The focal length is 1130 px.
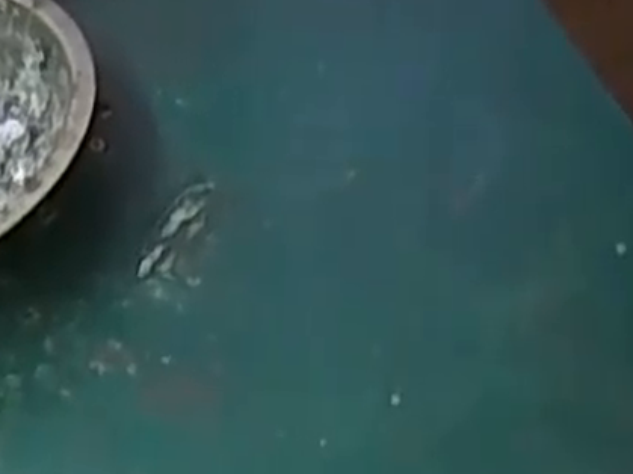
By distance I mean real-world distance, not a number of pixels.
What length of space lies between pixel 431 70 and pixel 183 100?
84 millimetres

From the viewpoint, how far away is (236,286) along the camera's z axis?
328 millimetres

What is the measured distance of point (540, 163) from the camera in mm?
355

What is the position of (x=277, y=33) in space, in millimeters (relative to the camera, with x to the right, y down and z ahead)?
(-14, -71, 392)

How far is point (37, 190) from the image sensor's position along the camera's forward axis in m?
0.303

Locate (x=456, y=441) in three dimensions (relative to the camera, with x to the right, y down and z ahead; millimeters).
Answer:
(37, 54, 300)

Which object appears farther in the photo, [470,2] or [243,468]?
[470,2]

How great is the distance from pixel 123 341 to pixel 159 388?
19mm

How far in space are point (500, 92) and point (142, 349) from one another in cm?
14.7

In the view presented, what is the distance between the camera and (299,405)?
1.000ft

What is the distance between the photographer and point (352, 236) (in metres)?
0.341

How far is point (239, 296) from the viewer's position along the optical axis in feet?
1.070

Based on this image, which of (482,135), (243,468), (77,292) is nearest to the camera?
(243,468)

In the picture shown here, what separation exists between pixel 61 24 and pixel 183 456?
0.137m

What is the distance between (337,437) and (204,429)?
36 millimetres

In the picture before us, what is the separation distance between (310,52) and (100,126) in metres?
0.076

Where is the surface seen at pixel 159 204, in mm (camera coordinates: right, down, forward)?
(-49, -10, 349)

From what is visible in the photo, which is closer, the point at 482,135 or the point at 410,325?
the point at 410,325

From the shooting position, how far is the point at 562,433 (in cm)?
29.9

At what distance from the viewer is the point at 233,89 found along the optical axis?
14.92 inches

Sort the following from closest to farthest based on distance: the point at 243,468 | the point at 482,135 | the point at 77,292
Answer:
the point at 243,468
the point at 77,292
the point at 482,135

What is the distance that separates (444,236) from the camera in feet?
1.121

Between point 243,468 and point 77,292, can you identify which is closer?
point 243,468
